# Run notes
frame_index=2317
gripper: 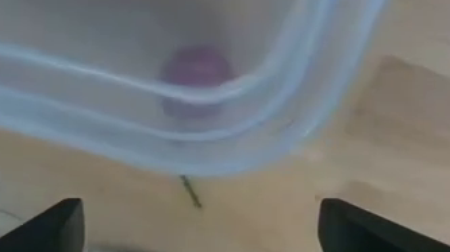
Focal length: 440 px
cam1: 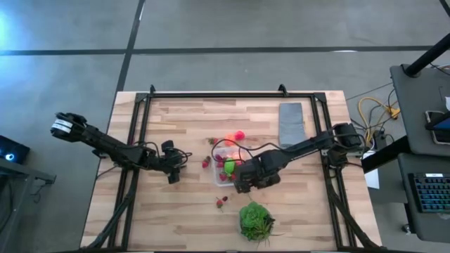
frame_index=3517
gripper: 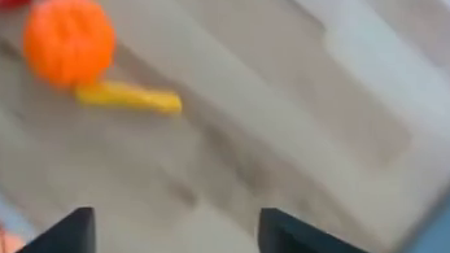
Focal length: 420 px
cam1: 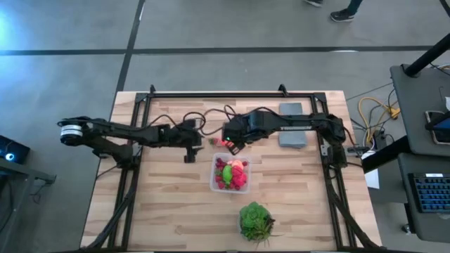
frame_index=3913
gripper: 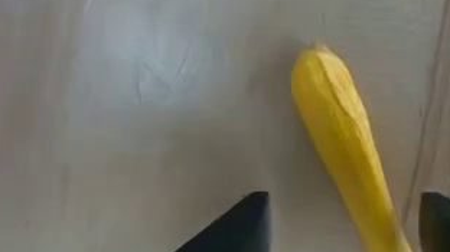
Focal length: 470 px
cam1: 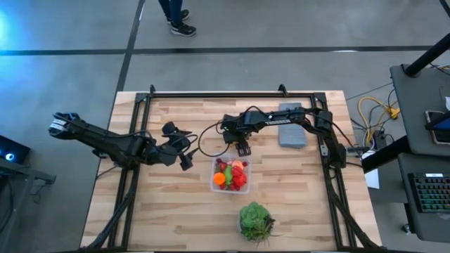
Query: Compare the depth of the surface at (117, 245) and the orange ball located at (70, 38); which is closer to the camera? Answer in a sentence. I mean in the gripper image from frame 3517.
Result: Of the surface at (117, 245) and the orange ball located at (70, 38), the lower depth value goes to the orange ball located at (70, 38).
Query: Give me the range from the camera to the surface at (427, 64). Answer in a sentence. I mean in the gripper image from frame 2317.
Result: The camera is separated from the surface at (427, 64) by 13.6 centimetres.
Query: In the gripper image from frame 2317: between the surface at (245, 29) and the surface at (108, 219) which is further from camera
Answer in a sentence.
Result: Of the surface at (245, 29) and the surface at (108, 219), the one sitting further away is the surface at (108, 219).
